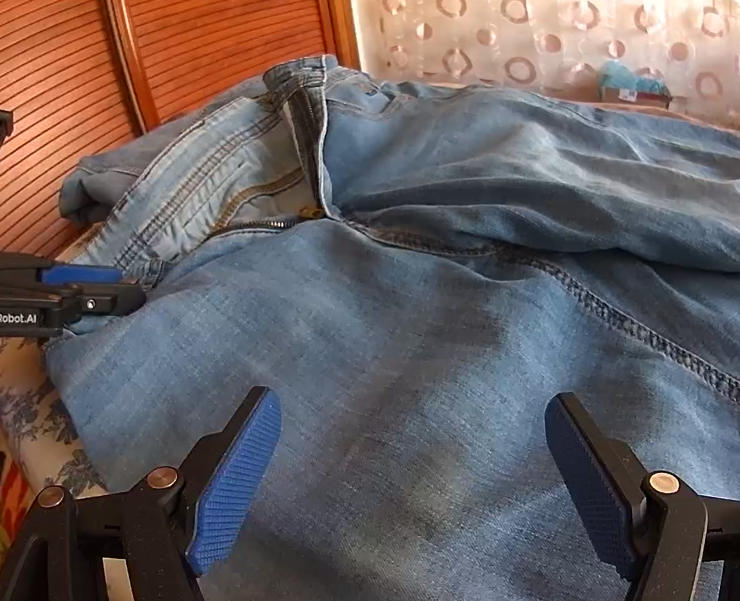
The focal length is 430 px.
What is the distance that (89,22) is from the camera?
57.9 cm

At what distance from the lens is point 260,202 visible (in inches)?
11.71

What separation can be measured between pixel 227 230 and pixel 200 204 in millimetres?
54

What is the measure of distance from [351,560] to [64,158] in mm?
894

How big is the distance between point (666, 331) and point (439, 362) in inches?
4.02

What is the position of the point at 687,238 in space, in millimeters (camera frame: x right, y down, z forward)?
(150, -28, 159)

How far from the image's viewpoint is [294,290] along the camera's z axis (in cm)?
20.1

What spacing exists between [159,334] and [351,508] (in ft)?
0.39

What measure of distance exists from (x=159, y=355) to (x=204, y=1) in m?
0.97

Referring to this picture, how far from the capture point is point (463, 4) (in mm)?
1624

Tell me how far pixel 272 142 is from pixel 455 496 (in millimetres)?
301

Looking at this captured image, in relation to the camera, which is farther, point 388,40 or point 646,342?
point 388,40

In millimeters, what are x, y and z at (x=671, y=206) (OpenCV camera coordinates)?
(188, -58, 213)

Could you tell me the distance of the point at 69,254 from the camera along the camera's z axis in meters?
0.34

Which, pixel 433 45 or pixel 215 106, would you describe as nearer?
pixel 215 106

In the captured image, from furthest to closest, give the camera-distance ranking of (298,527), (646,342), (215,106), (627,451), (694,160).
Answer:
1. (215,106)
2. (694,160)
3. (646,342)
4. (298,527)
5. (627,451)

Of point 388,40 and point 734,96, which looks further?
point 388,40

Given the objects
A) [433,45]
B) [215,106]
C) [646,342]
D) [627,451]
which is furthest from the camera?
[433,45]

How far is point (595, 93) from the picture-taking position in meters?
1.59

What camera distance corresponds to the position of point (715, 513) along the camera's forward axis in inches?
2.20

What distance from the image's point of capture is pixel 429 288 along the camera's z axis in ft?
0.62

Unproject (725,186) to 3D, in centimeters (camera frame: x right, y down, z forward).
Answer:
(24.2, -7.6, 20.8)

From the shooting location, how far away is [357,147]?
0.32m
